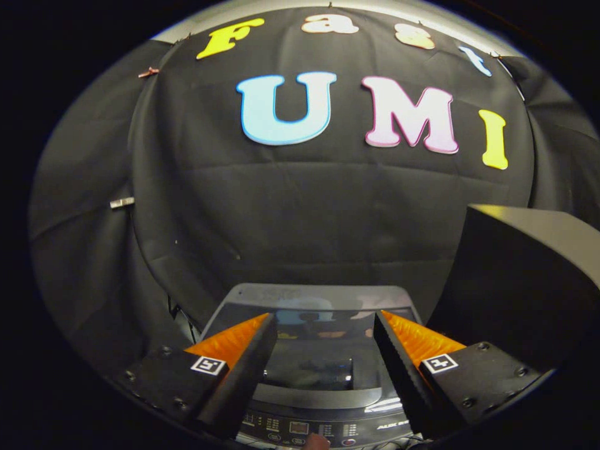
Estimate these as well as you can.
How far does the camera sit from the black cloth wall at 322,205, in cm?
64.4 centimeters
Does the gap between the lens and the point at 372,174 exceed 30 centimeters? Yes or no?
Yes
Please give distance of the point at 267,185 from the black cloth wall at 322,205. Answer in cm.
18.8 centimeters
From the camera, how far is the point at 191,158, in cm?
60.0 centimeters
